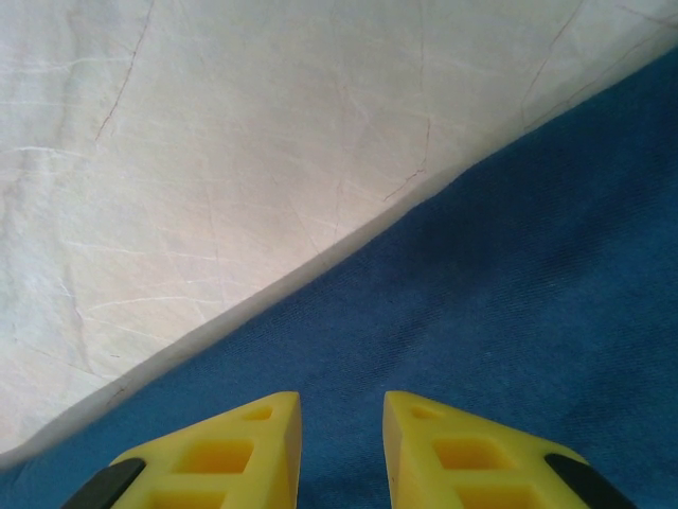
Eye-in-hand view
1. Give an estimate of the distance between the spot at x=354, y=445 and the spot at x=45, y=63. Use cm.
15.0 cm.
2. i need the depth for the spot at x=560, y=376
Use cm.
10.9 cm.
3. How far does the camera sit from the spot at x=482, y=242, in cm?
9.9 cm.
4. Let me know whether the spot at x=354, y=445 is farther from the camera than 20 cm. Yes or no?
No.
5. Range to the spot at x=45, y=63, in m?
0.111 m.
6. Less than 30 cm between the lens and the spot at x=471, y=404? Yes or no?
Yes.
